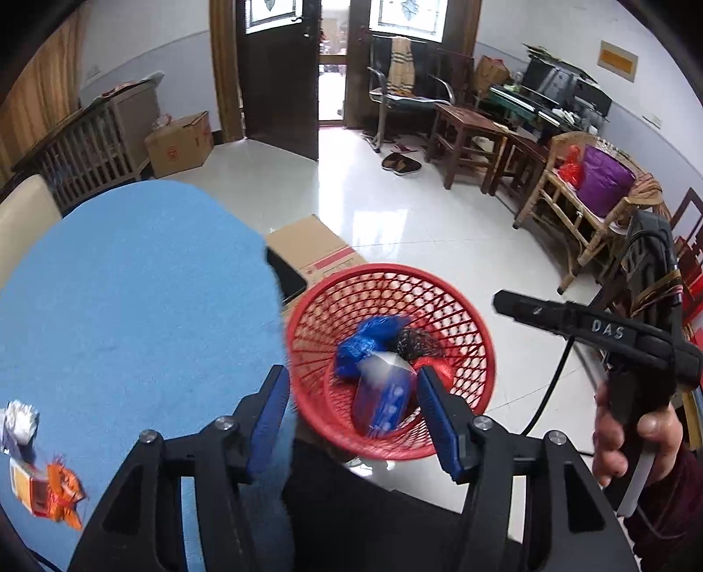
less depth (the blue bag located at x=369, y=331 vs the cardboard box located at x=311, y=251): The blue bag
the surface at x=279, y=252 camera range: 53.0 centimeters
camera depth of the surface at x=182, y=162: 157.8 centimeters
farther item, the black bag located at x=415, y=341 vs the blue round table located at x=132, y=317: The black bag
the surface at x=254, y=493 depth: 16.8 centimeters
